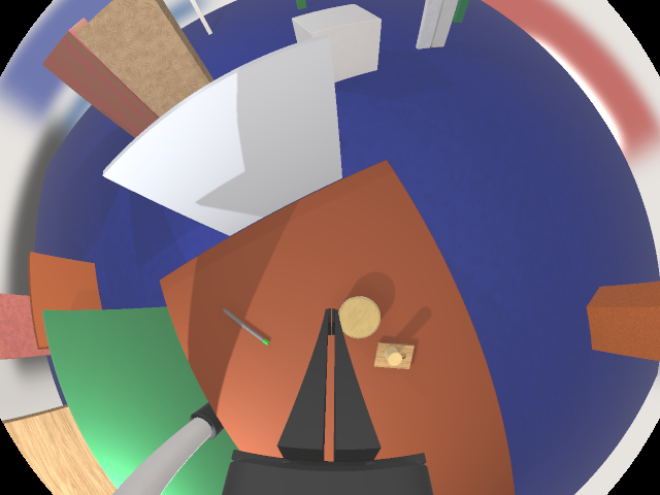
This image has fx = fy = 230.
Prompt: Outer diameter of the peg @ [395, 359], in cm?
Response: about 2.7 centimetres

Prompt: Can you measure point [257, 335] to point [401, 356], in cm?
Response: about 31.8 centimetres

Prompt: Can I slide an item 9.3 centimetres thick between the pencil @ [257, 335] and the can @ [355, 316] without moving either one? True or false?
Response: true

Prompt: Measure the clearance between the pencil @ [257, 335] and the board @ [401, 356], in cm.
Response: about 23.2 centimetres

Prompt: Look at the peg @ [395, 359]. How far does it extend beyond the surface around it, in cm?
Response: about 4.9 centimetres

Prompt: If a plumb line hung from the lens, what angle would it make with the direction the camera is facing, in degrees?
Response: about 10 deg

